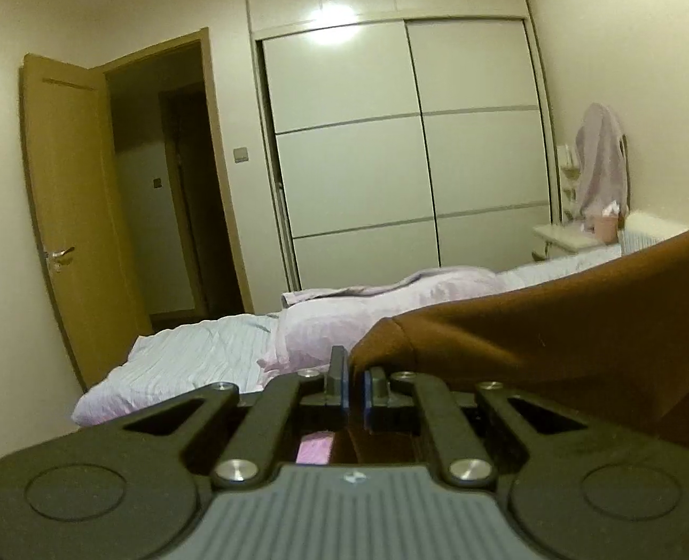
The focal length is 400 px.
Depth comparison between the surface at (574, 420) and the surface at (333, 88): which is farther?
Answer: The surface at (333, 88)
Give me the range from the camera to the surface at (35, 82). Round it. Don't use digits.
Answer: One hundred forty-six centimetres
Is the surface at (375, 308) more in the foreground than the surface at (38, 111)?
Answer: Yes
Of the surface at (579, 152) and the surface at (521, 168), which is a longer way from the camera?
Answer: The surface at (521, 168)
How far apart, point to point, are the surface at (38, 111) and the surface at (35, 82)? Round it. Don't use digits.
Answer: Eighteen centimetres
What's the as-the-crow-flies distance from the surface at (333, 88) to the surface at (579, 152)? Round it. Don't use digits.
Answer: One hundred forty-eight centimetres
